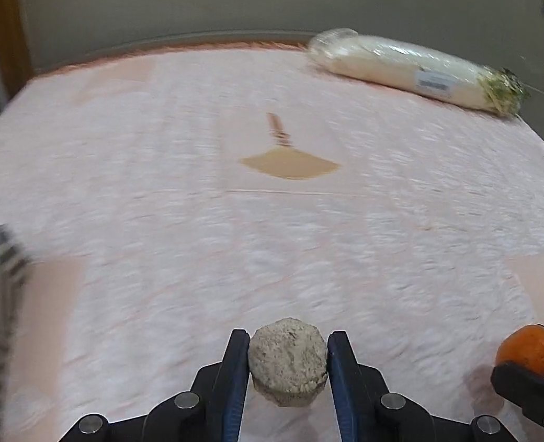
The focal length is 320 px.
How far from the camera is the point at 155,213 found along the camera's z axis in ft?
0.68

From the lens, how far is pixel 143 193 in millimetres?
221

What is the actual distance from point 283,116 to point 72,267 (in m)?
0.23

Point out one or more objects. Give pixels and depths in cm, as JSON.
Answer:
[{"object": "pink quilted bedspread", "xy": [187, 185], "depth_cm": 22.8}]

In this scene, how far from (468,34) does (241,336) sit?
859 millimetres

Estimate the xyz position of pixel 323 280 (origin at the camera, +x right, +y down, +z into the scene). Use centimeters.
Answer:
(2.9, 3.3, 17.9)

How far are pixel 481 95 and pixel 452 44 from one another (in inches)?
15.78

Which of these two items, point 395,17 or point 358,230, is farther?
point 395,17

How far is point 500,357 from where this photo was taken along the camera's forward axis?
116 mm

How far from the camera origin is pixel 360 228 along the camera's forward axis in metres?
0.21

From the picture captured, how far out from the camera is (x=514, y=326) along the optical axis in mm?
158

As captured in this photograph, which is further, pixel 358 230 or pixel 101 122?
pixel 101 122

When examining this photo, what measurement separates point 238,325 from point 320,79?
33.7 cm

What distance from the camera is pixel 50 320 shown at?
5.80 inches

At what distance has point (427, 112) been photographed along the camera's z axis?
1.151 ft

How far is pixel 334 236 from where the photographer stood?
20.2 cm

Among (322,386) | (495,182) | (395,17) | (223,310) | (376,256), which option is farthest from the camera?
(395,17)

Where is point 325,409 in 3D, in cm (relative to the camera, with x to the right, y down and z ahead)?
(2.4, 8.6, 12.8)
